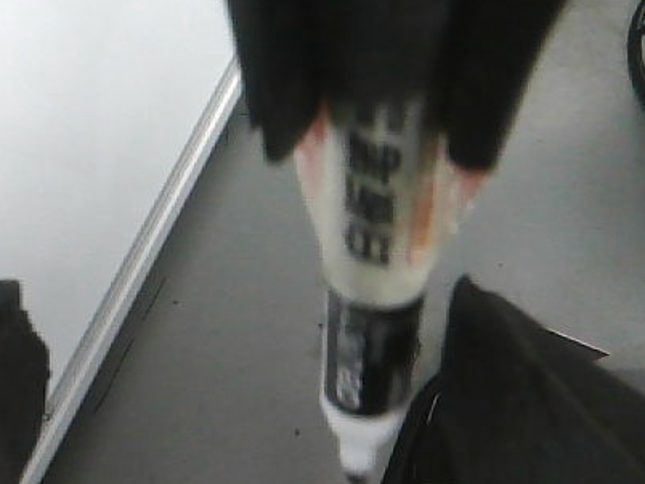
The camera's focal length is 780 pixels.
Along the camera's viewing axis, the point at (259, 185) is 114.6 cm out.
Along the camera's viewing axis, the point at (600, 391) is 9.1 cm out.
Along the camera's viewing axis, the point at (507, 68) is 7.3 cm out.
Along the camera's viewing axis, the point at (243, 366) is 102.8 cm out.
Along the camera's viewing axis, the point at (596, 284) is 114.7 cm out.
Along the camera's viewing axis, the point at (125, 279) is 41.2 cm out.
